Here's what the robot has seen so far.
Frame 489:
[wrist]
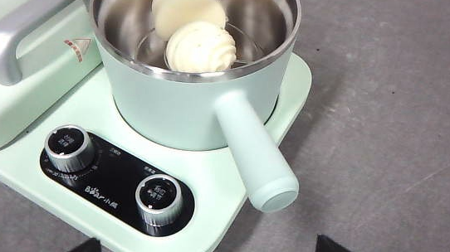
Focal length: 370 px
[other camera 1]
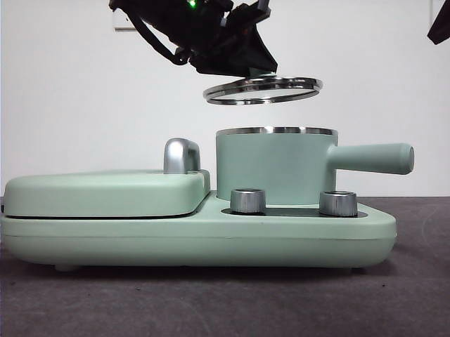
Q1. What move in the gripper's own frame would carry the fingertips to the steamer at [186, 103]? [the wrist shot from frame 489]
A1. Move the gripper 16 millimetres left, 14 millimetres up and 154 millimetres forward.

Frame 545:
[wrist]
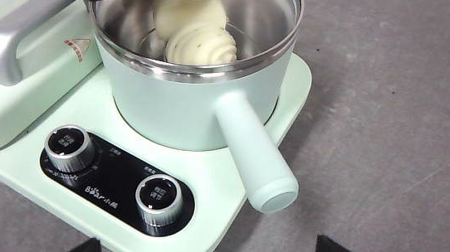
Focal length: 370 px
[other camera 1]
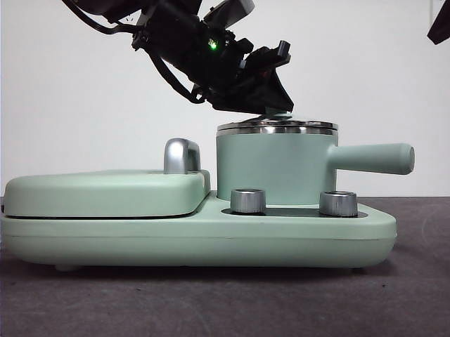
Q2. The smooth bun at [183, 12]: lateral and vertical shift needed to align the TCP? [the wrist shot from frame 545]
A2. Approximately 21 millimetres left and 74 millimetres up.

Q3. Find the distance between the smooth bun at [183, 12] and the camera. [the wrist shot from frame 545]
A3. About 312 millimetres.

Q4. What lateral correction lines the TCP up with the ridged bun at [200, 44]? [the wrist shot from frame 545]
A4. Roughly 7 millimetres left.

